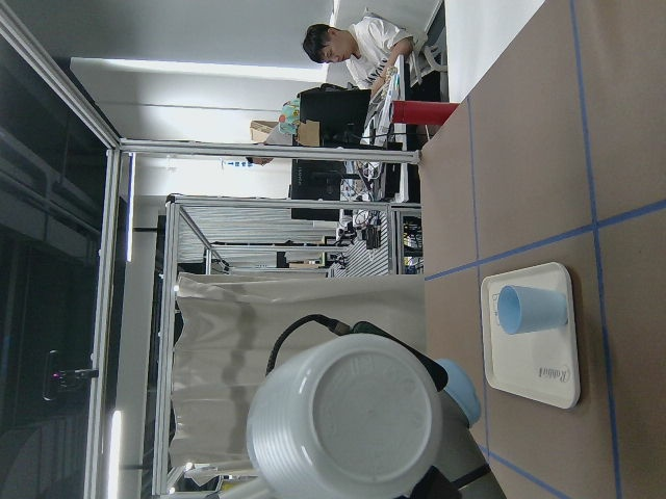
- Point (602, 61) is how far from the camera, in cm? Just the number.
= 65.8
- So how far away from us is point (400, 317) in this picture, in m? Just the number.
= 2.000
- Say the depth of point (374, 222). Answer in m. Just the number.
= 2.315
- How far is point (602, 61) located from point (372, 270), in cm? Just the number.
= 179.5
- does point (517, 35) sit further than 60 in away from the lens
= no
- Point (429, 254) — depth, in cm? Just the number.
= 140.8
